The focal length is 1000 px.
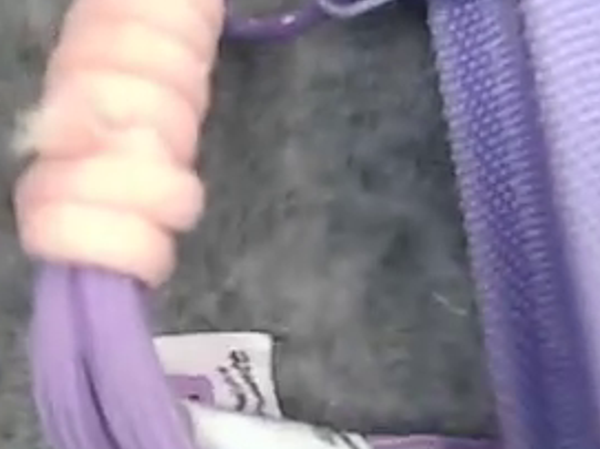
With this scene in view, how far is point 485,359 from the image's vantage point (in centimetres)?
14.8

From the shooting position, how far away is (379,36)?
0.144 metres

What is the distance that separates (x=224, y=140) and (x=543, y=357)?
0.169 feet

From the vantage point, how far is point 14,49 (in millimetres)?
132

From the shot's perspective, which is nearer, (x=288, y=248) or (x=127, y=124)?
(x=127, y=124)

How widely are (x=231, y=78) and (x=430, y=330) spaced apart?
0.046m

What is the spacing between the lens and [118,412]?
0.314 feet

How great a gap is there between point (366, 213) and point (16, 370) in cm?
5.3

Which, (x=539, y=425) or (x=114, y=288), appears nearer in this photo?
(x=114, y=288)

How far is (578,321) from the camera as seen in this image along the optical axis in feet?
0.415

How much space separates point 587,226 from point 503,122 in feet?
0.060

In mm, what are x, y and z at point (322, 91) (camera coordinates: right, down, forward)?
(3, -18, 142)

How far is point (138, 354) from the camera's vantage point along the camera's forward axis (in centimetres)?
9.6

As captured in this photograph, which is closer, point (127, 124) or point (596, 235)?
point (127, 124)

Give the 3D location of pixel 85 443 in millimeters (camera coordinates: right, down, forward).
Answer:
(-21, 22, 97)

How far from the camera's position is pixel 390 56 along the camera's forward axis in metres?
0.145

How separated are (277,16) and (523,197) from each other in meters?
0.041

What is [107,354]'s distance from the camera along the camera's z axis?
9.5cm

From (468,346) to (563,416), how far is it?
0.067 ft

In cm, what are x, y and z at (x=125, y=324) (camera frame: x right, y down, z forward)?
(-1.7, 1.0, 9.6)

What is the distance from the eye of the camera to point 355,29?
0.470ft
